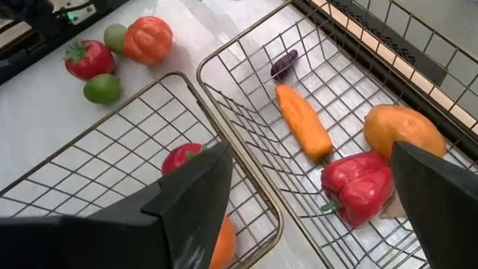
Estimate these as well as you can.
**the move, not forward, that aims the claw at the lumpy red pepper seen at (357, 186) in m?**
right: 0.062 m, down: 0.131 m

**if the hand moves 0.4 m straight ahead, does it still fall short of the lumpy red pepper seen at (357, 186)**
no

**How far is the tapered orange carrot seen at (303, 124) in front of your fingers, counting only the direction they point in m?**
0.250 m

